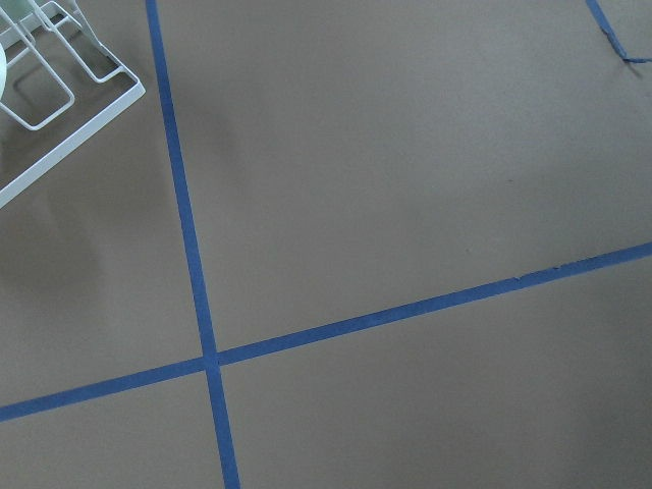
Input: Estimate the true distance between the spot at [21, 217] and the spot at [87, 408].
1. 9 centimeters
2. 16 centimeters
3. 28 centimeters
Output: 2
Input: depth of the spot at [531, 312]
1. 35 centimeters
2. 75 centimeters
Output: 1
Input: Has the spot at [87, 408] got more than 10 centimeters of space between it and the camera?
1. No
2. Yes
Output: 2
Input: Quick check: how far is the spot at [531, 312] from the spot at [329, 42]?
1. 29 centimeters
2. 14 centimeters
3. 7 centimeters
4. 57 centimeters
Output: 1
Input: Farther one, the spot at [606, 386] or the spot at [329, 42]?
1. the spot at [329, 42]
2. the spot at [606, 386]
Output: 1
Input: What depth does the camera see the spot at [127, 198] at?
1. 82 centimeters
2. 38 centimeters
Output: 2
